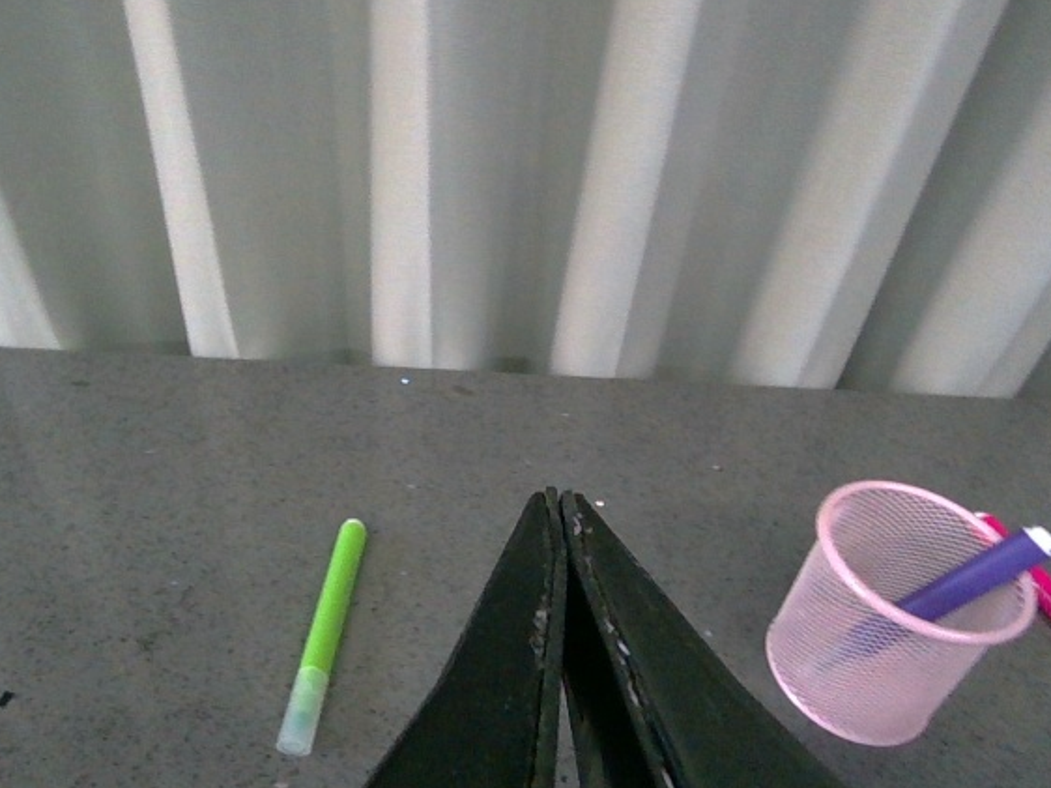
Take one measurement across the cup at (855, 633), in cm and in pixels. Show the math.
Physical size ≈ 12.5 cm
Edges: (791, 698), (973, 516)
Size in pixels = √((973 − 791)² + (698 − 516)²) = 257 px
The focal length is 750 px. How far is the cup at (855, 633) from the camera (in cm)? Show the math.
Distance from the camera = focal length × physical size / size in pixels = 750 × 12.5 / 257 = 36.5 cm
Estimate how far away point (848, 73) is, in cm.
49.0
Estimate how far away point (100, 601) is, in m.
0.40
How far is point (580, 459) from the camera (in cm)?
52.3
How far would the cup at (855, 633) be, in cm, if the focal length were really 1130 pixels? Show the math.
Distance from the camera = focal length × physical size / size in pixels = 1130 × 12.5 / 257 = 55.0 cm
